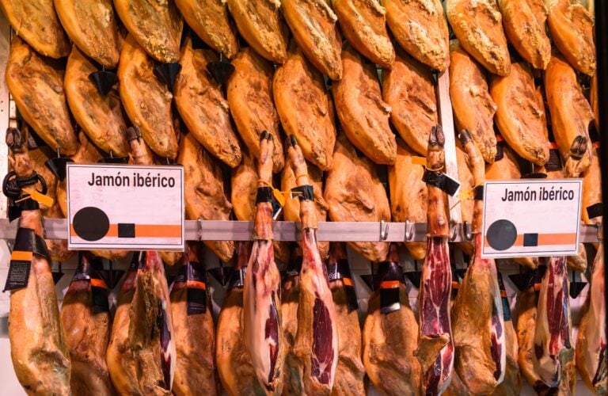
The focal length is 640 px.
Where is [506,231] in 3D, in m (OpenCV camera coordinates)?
(0.81, 0.13, 2.55)

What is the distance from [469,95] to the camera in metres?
3.07

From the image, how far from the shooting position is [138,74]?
273cm

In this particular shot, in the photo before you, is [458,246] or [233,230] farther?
[458,246]

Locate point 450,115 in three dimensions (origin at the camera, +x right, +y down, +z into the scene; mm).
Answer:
(707, -400, 3092)

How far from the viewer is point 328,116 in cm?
295

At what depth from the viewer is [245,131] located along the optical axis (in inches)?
110

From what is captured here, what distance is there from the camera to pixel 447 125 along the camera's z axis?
10.0 ft

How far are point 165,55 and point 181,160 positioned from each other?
1.49ft

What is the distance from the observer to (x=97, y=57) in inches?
105

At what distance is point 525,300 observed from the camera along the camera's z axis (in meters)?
3.21

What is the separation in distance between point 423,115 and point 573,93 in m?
0.84

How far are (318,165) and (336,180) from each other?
0.39ft

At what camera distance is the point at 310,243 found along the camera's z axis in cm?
251

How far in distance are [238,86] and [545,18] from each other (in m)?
1.64

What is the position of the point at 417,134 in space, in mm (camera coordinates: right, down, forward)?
(526, -295, 2959)

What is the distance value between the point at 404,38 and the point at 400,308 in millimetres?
1254

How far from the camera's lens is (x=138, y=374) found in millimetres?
2373

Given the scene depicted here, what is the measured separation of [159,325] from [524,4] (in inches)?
90.9

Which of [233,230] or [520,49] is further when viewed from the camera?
[520,49]
